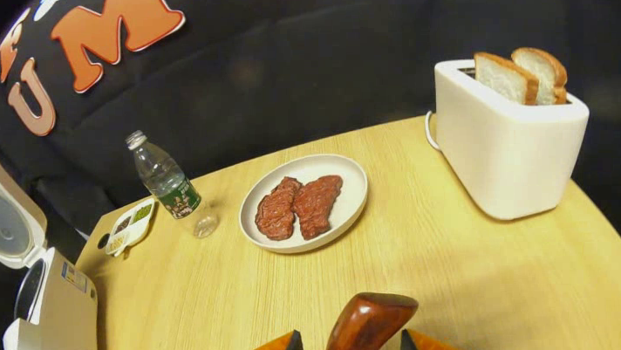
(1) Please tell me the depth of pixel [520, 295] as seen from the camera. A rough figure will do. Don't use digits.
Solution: Twenty centimetres
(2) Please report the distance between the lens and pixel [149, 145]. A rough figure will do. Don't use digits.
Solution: Thirty-eight centimetres
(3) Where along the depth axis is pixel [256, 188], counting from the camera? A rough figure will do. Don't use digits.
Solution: Forty-eight centimetres
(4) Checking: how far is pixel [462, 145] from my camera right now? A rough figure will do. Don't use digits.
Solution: Thirty-one centimetres
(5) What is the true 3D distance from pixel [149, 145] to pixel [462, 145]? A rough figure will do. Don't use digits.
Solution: Forty-four centimetres
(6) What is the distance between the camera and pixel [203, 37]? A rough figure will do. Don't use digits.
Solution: Forty-six centimetres
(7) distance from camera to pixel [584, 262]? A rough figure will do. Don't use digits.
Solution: Eighteen centimetres
